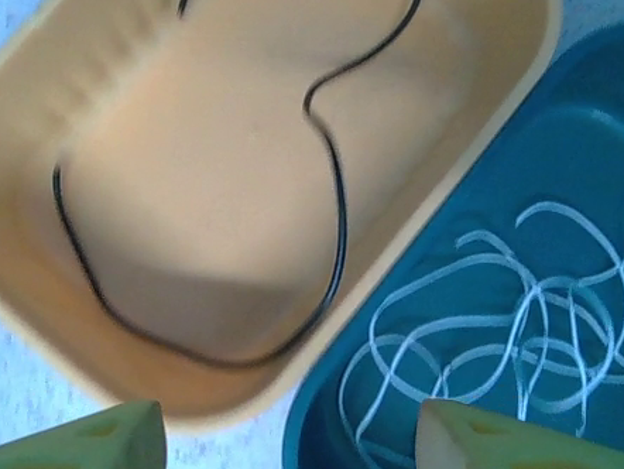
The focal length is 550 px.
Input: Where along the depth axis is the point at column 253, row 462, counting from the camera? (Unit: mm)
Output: It's 257 millimetres away.
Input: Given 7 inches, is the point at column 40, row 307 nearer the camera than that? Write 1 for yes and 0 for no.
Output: 0
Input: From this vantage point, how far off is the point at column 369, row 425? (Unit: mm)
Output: I'd say 256 millimetres.
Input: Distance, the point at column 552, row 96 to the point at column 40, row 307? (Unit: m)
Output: roughly 0.244 metres
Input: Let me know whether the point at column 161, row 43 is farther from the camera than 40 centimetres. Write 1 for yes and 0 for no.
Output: 0
